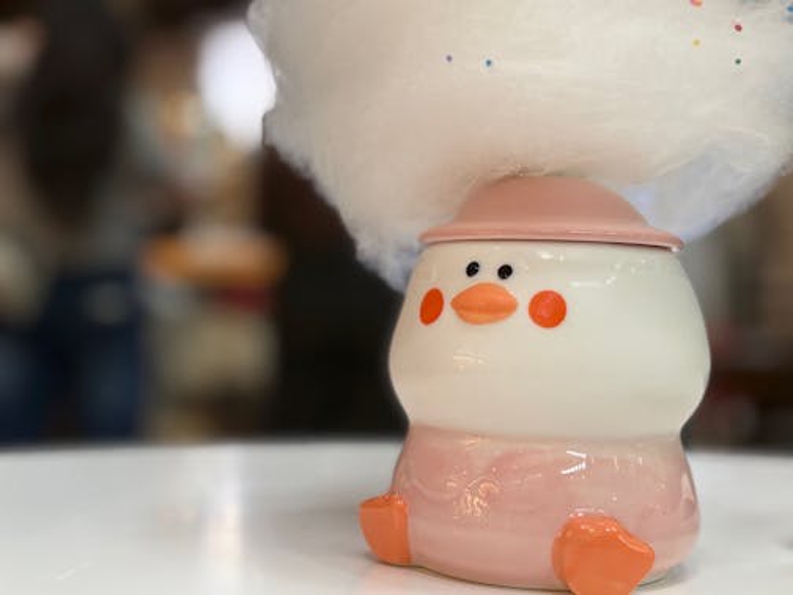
Work out how far the orange foot at x=386, y=528 is from the camera's viewpoint. Answer in a sentence.
I'd estimate 20.5 inches.
Less than 25 inches between the lens and the pink glazed base?
Yes
Guess how far the orange beak is from the lens. Answer in a sentence.
Its depth is about 19.8 inches.
Is the pink ceramic lid at x=548, y=216 more than 30 inches from where the picture was taken?
No
In the actual world, the spot at pixel x=622, y=38 is how far from the pink ceramic lid at x=548, y=216? Tell me briefly.
Estimated: 2.4 inches.
Tell me if the spot at pixel x=493, y=392 is nearer to the camera than 14 inches.
No
I'm wondering how far the orange beak at x=483, y=304 is from the orange foot at x=386, y=528. Tell me briefly.
About 3.2 inches.
How far does the camera sit from the spot at pixel x=622, y=38? Answer in a sentence.
It's roughly 19.2 inches from the lens.
